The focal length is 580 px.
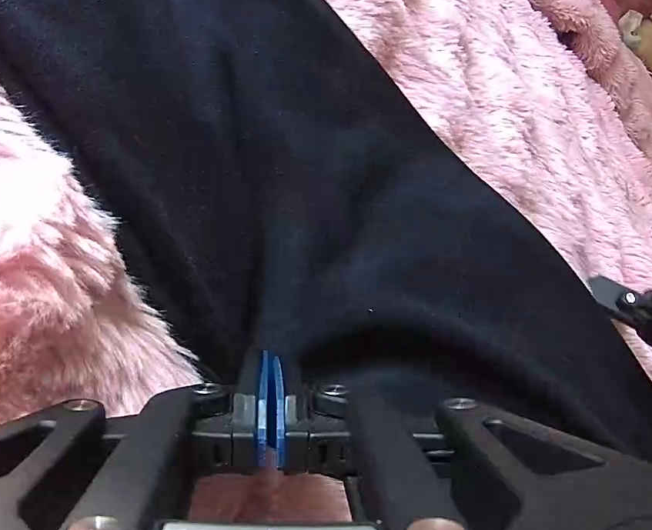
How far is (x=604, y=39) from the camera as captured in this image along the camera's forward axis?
68.9 cm

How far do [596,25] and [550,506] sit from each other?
794 millimetres

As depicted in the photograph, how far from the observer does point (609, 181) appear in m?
0.453

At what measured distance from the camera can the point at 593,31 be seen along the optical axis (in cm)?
68.6

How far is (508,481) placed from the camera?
7.3 centimetres

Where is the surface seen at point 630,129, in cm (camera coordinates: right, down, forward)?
(43.3, -18.1, 71.7)

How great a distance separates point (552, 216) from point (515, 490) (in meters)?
0.286

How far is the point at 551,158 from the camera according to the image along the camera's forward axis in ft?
1.202

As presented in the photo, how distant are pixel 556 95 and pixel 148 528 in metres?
0.477

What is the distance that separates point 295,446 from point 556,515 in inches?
2.02

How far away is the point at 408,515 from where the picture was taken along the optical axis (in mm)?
67

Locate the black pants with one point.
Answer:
(142, 45)

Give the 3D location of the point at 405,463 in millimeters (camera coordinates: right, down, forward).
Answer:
(12, 29, 80)

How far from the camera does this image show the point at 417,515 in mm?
66

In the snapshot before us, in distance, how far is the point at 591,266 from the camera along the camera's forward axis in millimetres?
348
